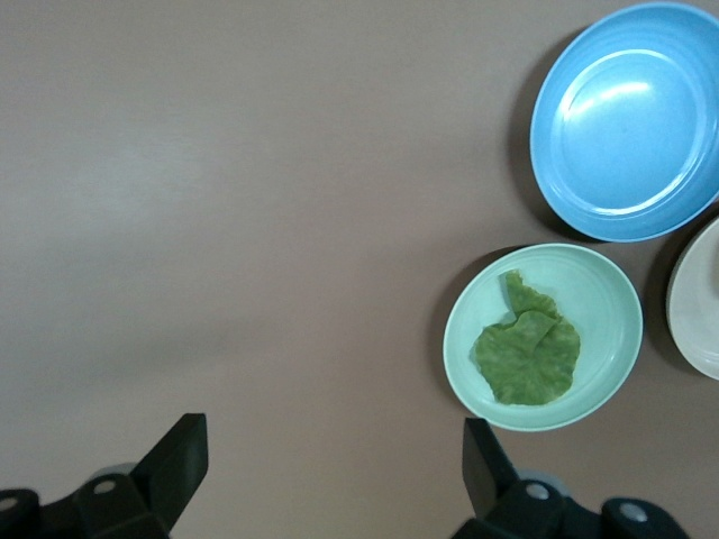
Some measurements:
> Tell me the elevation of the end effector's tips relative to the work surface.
I'd estimate 0.276 metres.
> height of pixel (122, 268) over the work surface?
Its height is 0.000 metres.
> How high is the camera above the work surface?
It's 0.420 metres up.
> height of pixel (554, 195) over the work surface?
Its height is 0.019 metres.
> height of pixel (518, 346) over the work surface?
It's 0.016 metres up.
